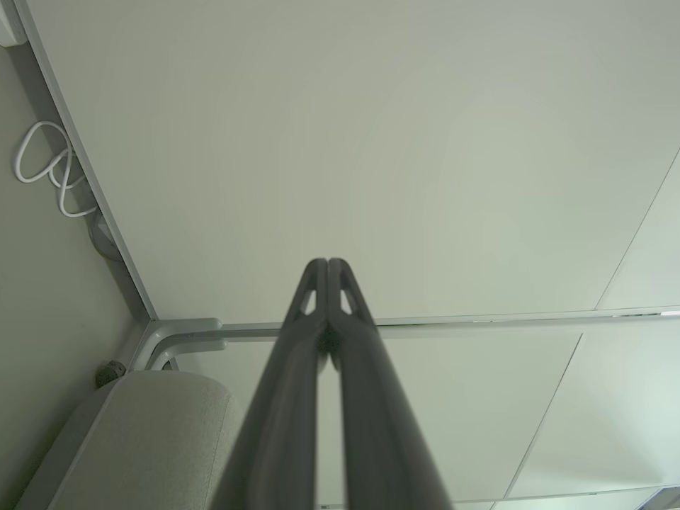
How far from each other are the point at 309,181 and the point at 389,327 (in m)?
0.45

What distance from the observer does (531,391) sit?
108.6cm

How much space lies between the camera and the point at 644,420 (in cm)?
118.5

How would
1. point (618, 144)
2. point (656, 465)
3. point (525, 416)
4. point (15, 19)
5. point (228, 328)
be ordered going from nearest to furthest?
point (15, 19)
point (618, 144)
point (228, 328)
point (525, 416)
point (656, 465)

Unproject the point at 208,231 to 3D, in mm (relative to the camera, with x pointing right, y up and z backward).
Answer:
(-288, 53, -752)

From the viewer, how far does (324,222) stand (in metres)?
0.75

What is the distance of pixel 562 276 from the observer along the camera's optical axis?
0.85m

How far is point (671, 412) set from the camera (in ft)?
3.82

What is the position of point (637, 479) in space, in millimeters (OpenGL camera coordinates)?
(1299, -983, -1472)

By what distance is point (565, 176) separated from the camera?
69.0 centimetres

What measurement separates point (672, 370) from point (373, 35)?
1284 millimetres

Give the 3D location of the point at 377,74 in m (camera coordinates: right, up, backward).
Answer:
(0.065, 0.311, -0.580)

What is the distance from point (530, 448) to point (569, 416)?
0.23 m

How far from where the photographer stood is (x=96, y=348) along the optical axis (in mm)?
770

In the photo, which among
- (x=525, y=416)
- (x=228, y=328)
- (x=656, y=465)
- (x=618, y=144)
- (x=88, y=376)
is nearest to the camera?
(x=618, y=144)

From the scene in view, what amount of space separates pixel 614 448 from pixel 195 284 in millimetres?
1619

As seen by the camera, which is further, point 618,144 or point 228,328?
point 228,328

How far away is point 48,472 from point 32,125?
1.969ft

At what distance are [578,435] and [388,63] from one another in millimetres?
1410

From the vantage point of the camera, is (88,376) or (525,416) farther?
(525,416)

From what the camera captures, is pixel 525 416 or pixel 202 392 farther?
pixel 525 416

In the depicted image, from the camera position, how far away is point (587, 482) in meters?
1.47

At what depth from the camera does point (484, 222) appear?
2.472 ft
